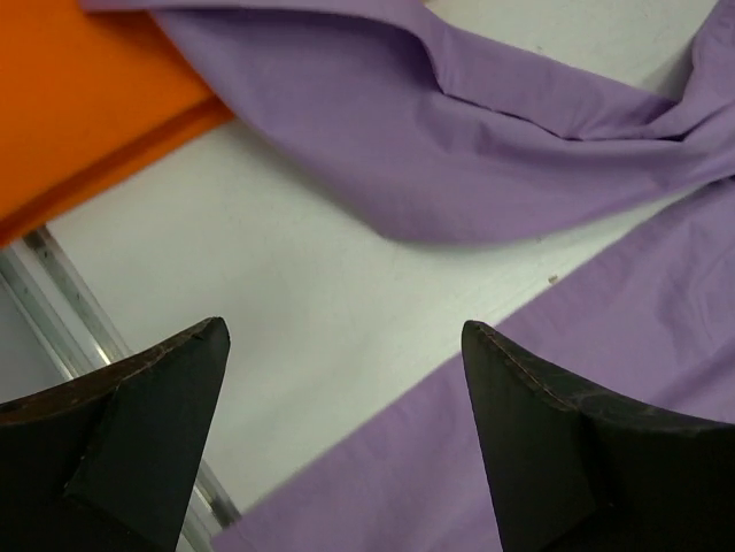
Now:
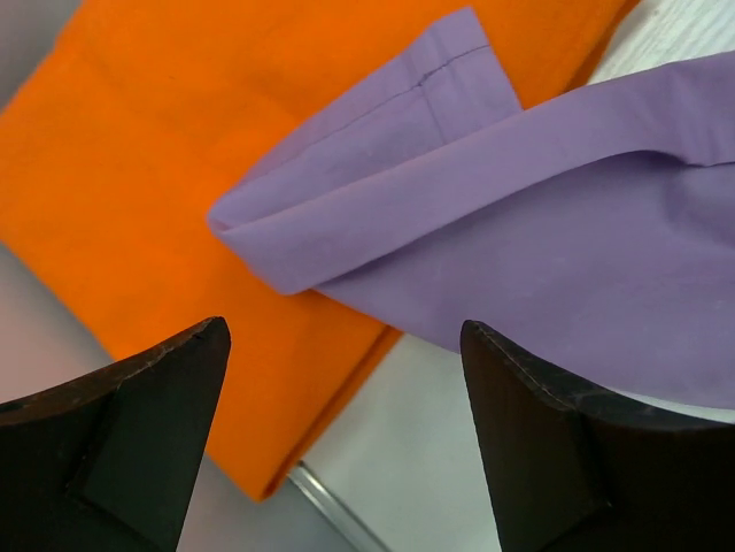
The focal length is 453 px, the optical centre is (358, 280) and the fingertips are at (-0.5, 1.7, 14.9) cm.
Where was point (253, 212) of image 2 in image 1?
out of view
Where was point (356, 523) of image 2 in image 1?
[82, 319]
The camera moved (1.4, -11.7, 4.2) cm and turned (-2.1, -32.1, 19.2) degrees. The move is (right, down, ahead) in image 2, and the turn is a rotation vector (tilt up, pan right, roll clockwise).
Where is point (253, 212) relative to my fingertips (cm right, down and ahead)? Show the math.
Same point in image 1: out of view, so can't triangulate
Estimated depth ≈ 20.5 cm
Right of the camera = (x − centre x) × depth ÷ focal length = (253 − 358) × 20.5 ÷ 453 = -4.8 cm
Down from the camera = (y − centre y) × depth ÷ focal length = (212 − 280) × 20.5 ÷ 453 = -3.1 cm
From the fingertips = (right, down, depth) − fingertips = (-4.8, -3.1, 20.5) − (-0.5, 1.7, 14.9) = (-4.3, -4.8, 5.6) cm
Between the fingers? no
